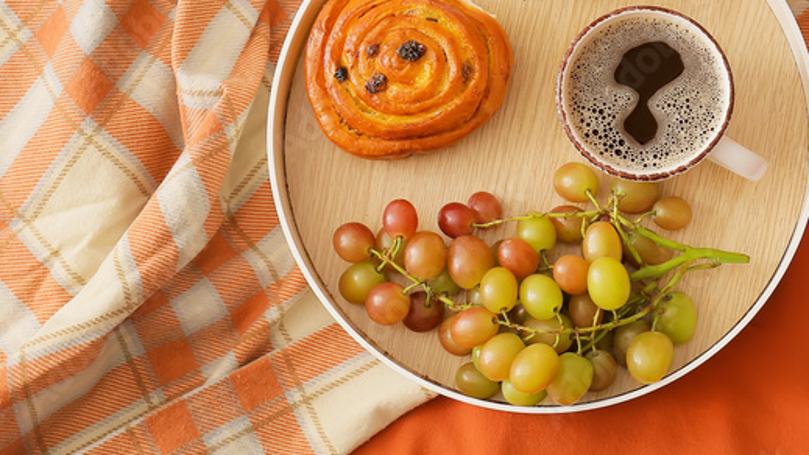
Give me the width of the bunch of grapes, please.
0.125 m.
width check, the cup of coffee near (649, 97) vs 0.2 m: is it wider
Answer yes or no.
No.
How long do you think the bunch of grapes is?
0.213 m.
